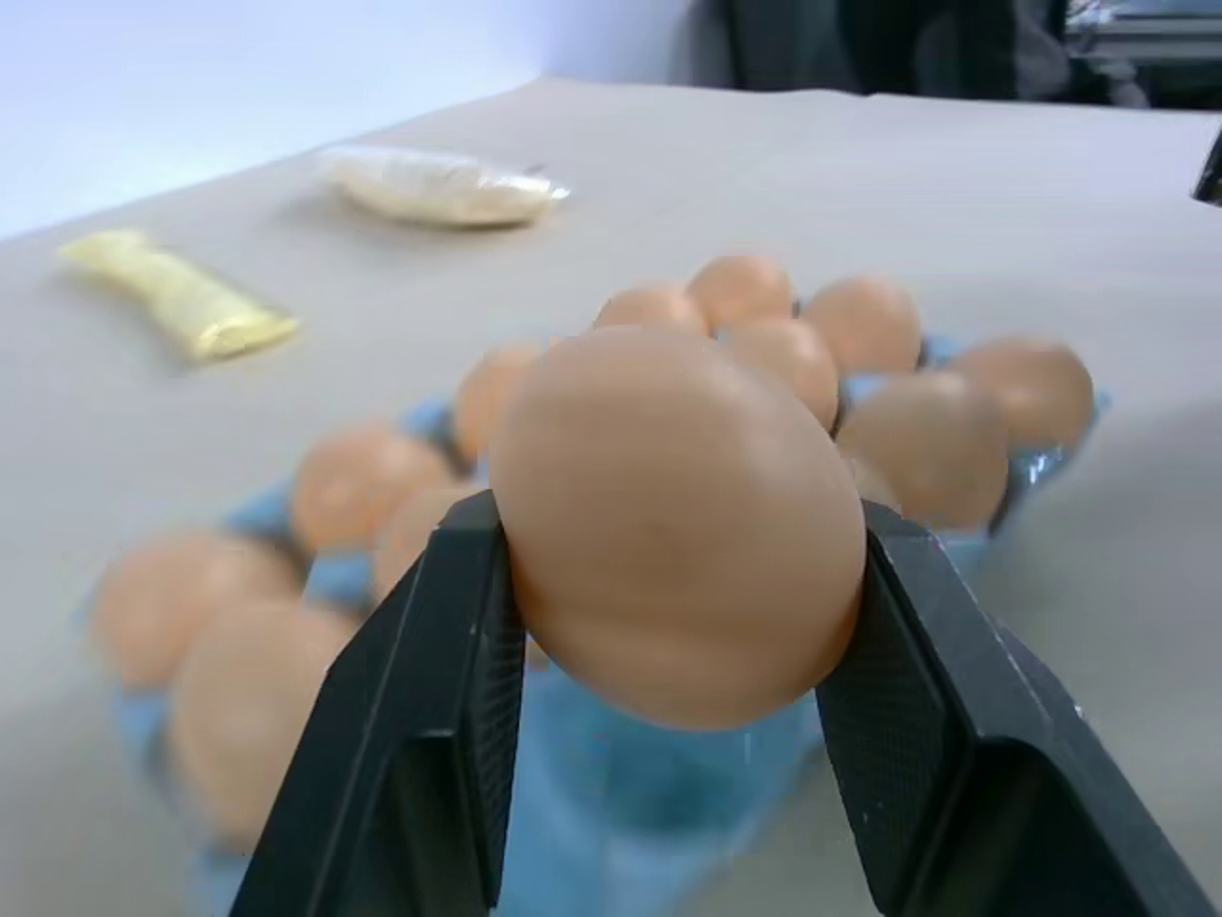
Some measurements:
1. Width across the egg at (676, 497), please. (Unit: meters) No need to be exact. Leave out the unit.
0.04
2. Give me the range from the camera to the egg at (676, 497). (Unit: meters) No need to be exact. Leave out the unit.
0.07
